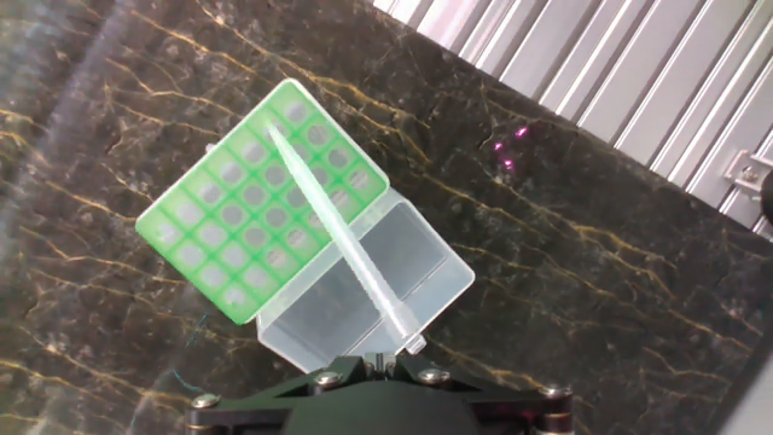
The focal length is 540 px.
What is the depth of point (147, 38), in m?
0.420
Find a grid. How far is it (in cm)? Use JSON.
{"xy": [232, 225], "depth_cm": 31.7}
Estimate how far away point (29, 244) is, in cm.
42.8
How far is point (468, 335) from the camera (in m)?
0.478
